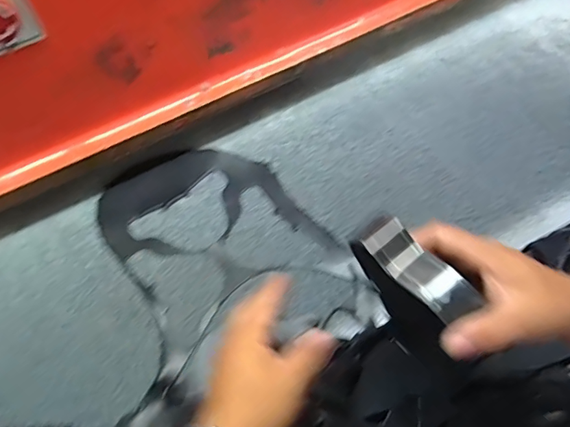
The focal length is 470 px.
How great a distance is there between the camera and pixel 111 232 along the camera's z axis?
551mm

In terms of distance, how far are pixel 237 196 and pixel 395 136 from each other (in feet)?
0.725

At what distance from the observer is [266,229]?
555mm

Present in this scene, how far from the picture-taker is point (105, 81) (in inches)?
19.72

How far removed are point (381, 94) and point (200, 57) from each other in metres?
0.258

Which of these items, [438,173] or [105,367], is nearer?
[105,367]

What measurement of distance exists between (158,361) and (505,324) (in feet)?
1.059

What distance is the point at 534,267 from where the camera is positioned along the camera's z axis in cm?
33.9

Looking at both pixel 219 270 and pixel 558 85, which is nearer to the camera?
pixel 219 270

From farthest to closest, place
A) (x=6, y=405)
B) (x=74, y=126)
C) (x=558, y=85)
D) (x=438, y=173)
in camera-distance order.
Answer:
(x=558, y=85)
(x=438, y=173)
(x=74, y=126)
(x=6, y=405)

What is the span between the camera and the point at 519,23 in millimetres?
746

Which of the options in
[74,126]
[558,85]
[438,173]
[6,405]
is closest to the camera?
[6,405]

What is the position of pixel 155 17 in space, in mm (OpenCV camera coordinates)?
(-129, -192, 489)

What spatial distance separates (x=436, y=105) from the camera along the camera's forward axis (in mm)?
660

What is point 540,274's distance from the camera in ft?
1.097

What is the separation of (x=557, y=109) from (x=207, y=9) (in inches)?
18.48

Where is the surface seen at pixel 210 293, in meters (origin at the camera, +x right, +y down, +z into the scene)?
(-0.082, 0.088, 0.506)

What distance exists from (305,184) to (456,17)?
37.9 centimetres

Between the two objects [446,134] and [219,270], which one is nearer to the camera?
[219,270]

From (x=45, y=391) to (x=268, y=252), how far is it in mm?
272

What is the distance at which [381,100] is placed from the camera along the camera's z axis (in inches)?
26.08

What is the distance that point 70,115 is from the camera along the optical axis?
0.502 meters

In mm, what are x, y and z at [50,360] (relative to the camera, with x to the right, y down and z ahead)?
(-242, 152, 464)
